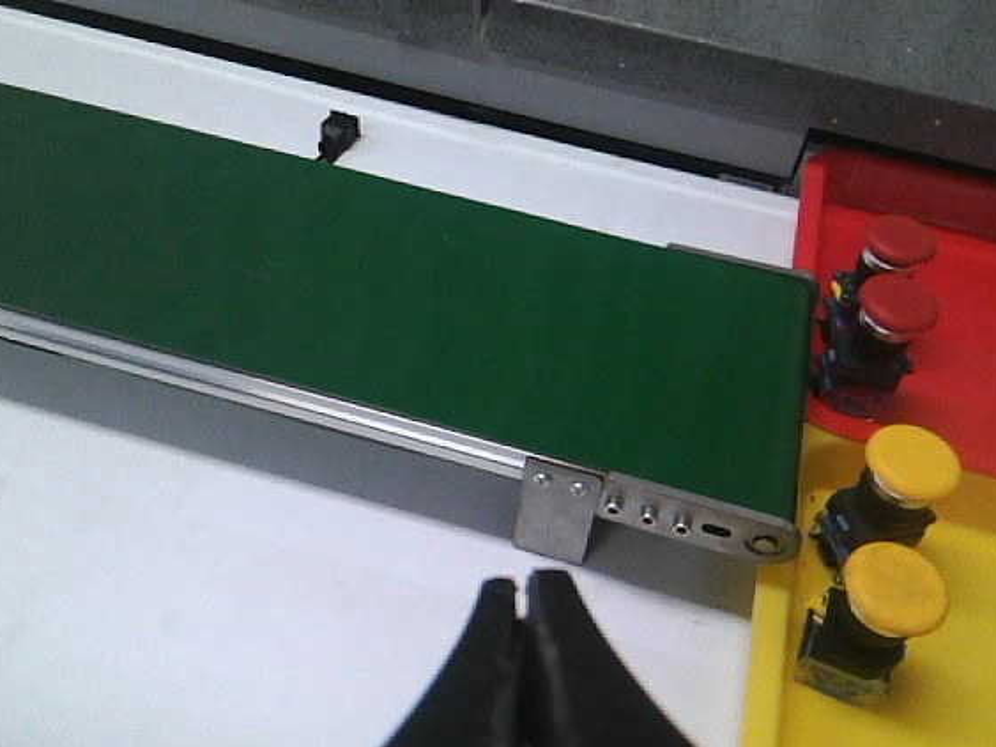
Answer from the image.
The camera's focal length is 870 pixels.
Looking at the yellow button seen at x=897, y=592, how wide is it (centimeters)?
~3.6 cm.

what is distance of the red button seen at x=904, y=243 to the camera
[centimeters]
~44.8 cm.

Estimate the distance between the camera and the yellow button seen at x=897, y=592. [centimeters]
~32.0 cm.

